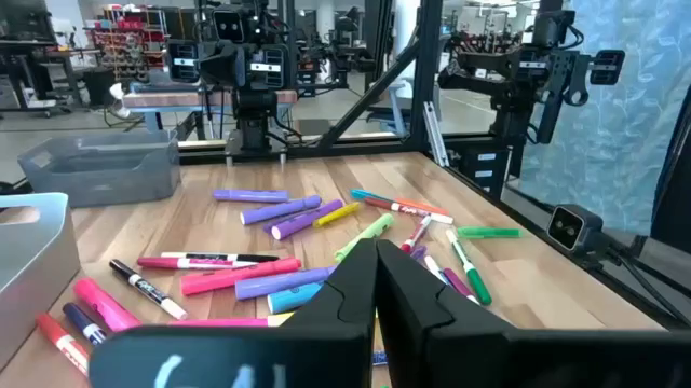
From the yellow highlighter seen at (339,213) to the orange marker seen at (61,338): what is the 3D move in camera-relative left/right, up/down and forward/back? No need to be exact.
0.23 metres to the left, then 0.09 metres down, then 0.21 metres back
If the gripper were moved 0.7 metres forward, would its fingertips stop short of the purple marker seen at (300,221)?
no
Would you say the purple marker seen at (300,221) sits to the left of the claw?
yes
